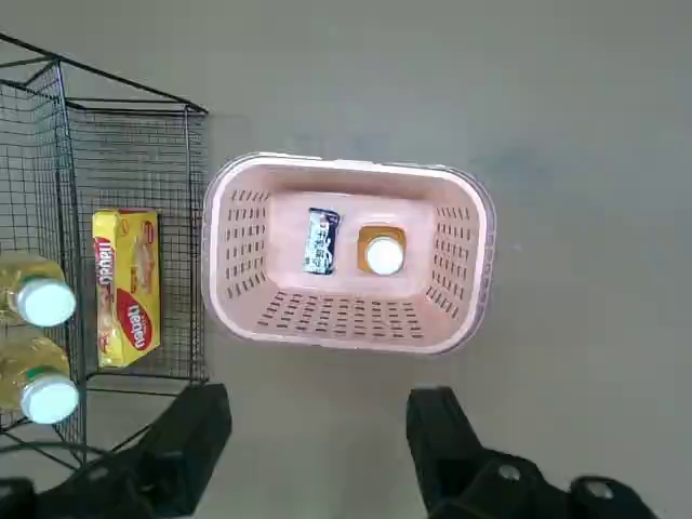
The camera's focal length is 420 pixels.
Prompt: Can you tell how far the bottle seen at (383, 255) is from the camera?
Response: 17.2 inches.

Prompt: In the actual world, the pink basket seen at (346, 324) is how far from the packet seen at (319, 240)?
Response: 5.3 inches.

Prompt: What's the camera depth reading for the pink basket seen at (346, 324)?
Response: 19.8 inches.

Prompt: So how far away from us is the packet seen at (319, 240) in this picture?
Response: 22.7 inches.

Prompt: How far off is the spot at pixel (515, 371) from whoever took this picture?
Response: 24.3 inches.

Prompt: If I'm looking through this camera, how far away is the spot at pixel (11, 222)?
Response: 24.0 inches.

Prompt: Guess how far the spot at pixel (315, 137) is from the lens.
Response: 22.9 inches.

Prompt: How far away from the viewer does the spot at pixel (130, 132) sit?
Response: 23.2 inches.

